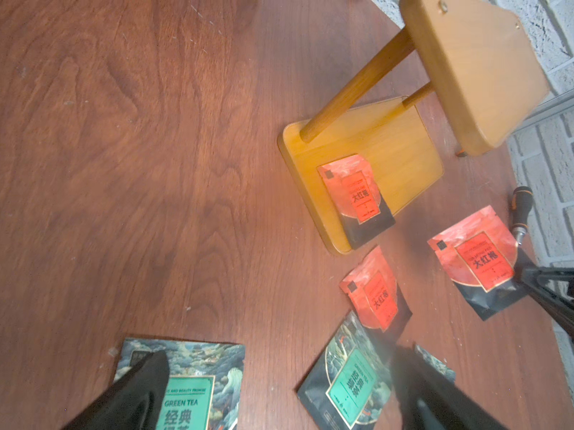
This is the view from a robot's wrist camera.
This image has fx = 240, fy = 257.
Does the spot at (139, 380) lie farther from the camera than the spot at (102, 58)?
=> no
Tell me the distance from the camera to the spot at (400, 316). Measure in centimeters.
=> 27.8 cm
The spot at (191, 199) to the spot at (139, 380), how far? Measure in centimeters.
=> 13.4 cm
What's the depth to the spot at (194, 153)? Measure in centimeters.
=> 19.8 cm
